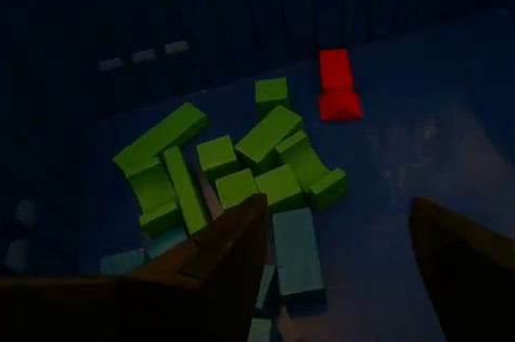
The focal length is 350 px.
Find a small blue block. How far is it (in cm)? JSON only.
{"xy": [118, 263], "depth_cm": 24.3}
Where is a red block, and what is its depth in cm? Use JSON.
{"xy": [335, 63], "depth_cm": 37.0}
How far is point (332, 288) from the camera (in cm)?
24.9
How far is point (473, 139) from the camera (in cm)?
32.0
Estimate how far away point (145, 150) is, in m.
0.319
